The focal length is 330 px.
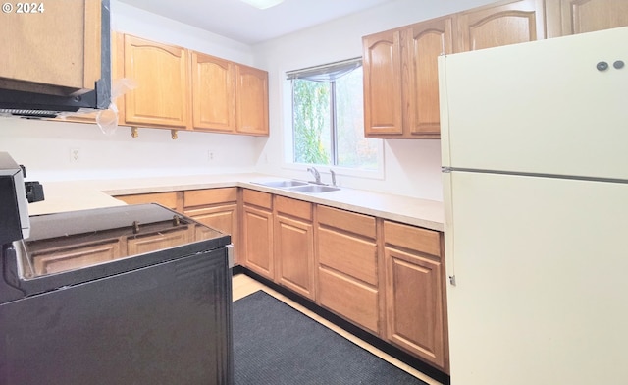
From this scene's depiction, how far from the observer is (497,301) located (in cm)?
132

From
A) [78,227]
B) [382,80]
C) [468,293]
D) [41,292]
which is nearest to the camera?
[41,292]

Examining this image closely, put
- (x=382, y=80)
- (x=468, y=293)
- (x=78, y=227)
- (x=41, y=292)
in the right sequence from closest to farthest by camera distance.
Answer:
(x=41, y=292) < (x=78, y=227) < (x=468, y=293) < (x=382, y=80)

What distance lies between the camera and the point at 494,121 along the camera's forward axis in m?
1.27

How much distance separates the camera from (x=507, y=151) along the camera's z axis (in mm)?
1241

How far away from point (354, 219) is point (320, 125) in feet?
4.91

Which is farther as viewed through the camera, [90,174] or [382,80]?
[90,174]

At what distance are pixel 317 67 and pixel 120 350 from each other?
2880mm

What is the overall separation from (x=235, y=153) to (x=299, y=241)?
1.70 meters

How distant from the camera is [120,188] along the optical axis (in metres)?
2.45

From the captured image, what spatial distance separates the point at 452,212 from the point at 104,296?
4.13ft

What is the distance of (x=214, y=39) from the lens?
3.44 meters

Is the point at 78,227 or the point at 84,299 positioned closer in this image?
the point at 84,299

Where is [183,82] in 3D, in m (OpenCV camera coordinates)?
(-1.14, -0.95, 2.91)

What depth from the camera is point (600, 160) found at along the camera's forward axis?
3.46ft

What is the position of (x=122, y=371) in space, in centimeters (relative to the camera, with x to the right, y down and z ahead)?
(-44, 41, 77)

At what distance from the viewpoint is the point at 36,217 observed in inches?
49.8

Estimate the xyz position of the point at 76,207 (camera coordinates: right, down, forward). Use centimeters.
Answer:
(-111, 7, 156)

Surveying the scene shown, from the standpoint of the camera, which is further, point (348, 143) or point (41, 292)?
point (348, 143)

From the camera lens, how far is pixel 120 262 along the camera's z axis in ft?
2.54

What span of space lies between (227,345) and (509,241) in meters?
1.07

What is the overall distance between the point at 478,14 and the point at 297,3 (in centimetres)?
145

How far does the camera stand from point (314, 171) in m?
3.07
